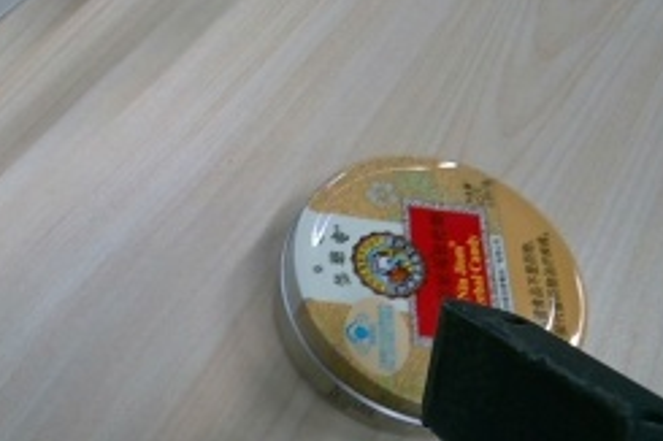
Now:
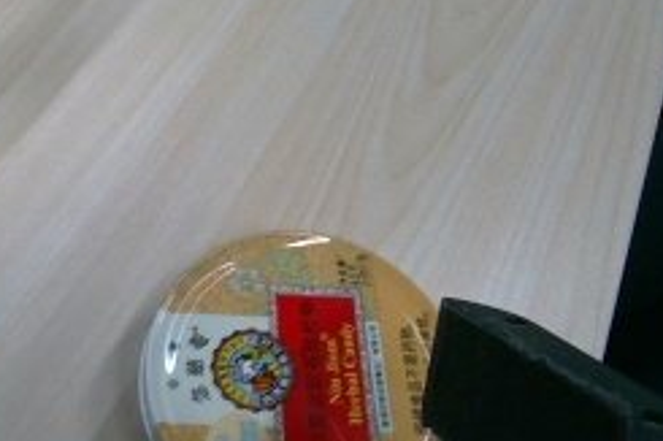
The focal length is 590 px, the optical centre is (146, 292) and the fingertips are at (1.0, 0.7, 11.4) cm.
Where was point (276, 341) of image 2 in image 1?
[409, 243]
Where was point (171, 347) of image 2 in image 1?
[315, 239]
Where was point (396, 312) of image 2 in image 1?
[518, 230]
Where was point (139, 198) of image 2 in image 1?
[269, 133]
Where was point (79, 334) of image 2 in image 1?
[215, 239]
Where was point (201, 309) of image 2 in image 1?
[341, 212]
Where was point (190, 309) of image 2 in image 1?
[332, 211]
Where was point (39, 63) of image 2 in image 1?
[179, 13]
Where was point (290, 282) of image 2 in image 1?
[421, 198]
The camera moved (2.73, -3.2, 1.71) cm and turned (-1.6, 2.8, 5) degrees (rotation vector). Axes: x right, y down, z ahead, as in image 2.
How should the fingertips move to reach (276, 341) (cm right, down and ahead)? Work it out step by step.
In image 1: (409, 243)
Lens distortion: small
With the camera's turn undone = (409, 243) rotated by (1.6, -2.8, -5) degrees = (370, 206)
Shift in y = 206 - 341 = -135 px
Pixels from centre = 206 - 292 = -86 px
Depth = (focal length × move down - pixels from centre × move ahead) / shift = (590 × (-3.2) - (-86) × 1.71) / (-135) = (-1888 - (-147.06)) / (-135) = -1740.94 / (-135) = 12.9 cm
Right of the camera = (x - centre x) × depth / focal length = (276 - 146) × 12.9 / 590 = 2.8 cm
Down from the camera = (y - centre y) × depth / focal length = (341 - 292) × 12.9 / 590 = 1.1 cm
Offset = (right, down, depth) - fingertips = (2.8, 1.1, 12.9) - (1.0, 0.7, 11.4) = (1.8, 0.4, 1.5) cm
Between the fingers? maybe
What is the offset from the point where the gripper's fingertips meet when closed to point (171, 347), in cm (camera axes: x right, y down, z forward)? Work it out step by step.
In image 1: (315, 239)
Lens distortion: small
With the camera's turn undone = (315, 239) rotated by (1.6, -2.8, -5) degrees = (279, 210)
Shift in y = 210 - 347 = -137 px
Pixels from centre = 210 - 292 = -82 px
Depth = (focal length × move down - pixels from centre × move ahead) / shift = (590 × (-3.2) - (-82) × 1.71) / (-137) = (-1888 - (-140.22)) / (-137) = -1747.78 / (-137) = 12.8 cm
Right of the camera = (x - centre x) × depth / focal length = (171 - 146) × 12.8 / 590 = 0.5 cm
Down from the camera = (y - centre y) × depth / focal length = (347 - 292) × 12.8 / 590 = 1.2 cm
Offset = (right, down, depth) - fingertips = (0.5, 1.2, 12.8) - (1.0, 0.7, 11.4) = (-0.5, 0.5, 1.4) cm
Between the fingers? maybe
